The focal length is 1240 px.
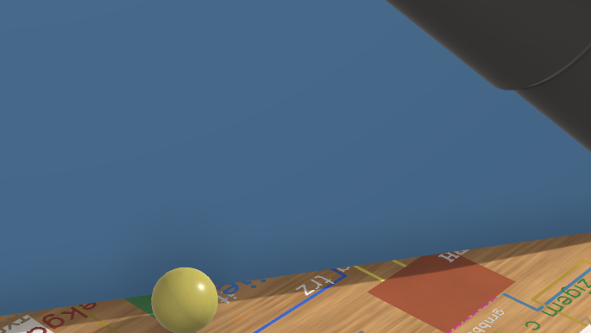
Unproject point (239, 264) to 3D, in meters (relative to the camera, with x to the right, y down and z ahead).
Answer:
(-0.036, 0.062, 0.792)

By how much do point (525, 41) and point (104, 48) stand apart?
0.330 metres

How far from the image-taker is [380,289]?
2.596 feet

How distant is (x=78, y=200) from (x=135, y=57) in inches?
3.85

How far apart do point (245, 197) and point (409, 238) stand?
0.118 m

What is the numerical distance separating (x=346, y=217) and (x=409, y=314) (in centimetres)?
7.5

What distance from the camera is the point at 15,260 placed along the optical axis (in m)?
0.752

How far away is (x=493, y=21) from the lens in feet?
1.391

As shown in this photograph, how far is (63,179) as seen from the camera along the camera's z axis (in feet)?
2.405

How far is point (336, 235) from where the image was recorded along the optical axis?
800 millimetres

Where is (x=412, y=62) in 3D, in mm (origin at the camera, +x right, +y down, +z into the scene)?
(71, -63, 750)

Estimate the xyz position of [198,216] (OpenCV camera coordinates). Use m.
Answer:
(-0.060, 0.031, 0.768)

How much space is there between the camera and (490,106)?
779mm

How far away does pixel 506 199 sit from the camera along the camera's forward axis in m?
0.818

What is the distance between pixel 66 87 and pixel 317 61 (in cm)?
14.7

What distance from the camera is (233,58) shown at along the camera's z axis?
72.1 cm

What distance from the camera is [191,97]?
2.384ft

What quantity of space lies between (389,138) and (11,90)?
0.231 meters
